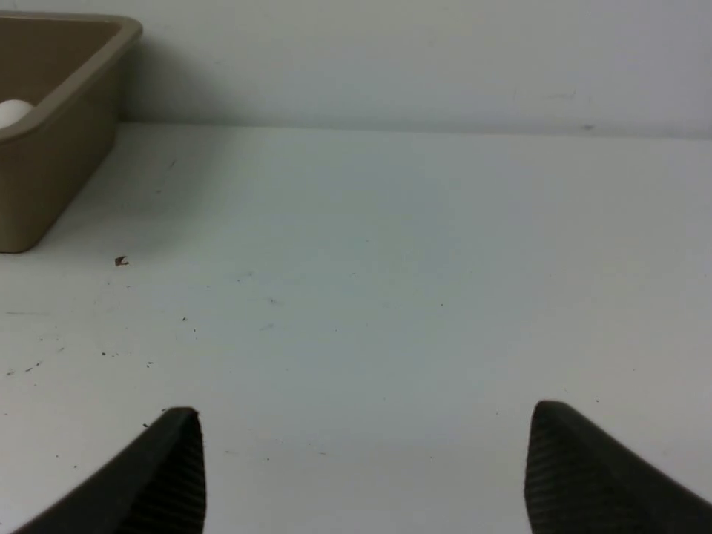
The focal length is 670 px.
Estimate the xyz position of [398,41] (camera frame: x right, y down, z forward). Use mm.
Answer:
(35, -184, 552)

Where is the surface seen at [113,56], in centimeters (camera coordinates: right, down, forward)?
(-16.5, -14.3, 46.0)

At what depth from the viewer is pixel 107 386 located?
33.5 cm

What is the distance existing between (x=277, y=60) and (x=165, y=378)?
12.67 inches

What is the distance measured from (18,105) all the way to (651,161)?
492 mm

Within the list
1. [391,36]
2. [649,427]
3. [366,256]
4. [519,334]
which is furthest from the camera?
[391,36]

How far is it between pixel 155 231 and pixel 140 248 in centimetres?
2.1

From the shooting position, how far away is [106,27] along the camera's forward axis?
0.52 m

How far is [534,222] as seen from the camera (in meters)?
0.46

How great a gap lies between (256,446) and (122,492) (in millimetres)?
227

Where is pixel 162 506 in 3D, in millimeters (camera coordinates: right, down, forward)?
(-27, 34, 94)

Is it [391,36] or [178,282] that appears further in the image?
[391,36]

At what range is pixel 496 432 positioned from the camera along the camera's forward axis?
1.029 ft

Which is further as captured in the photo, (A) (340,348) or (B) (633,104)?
(B) (633,104)

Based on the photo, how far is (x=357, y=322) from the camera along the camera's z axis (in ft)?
1.23

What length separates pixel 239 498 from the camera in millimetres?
283

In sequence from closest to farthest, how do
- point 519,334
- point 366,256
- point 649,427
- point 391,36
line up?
point 649,427 < point 519,334 < point 366,256 < point 391,36

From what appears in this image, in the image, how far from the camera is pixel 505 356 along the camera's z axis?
1.164ft

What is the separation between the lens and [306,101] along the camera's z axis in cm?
58.7

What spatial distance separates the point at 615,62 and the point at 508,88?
0.09 m

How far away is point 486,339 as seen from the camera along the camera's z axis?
36.6 cm

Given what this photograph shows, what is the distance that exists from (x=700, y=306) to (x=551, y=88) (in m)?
0.25

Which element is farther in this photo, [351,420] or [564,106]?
[564,106]
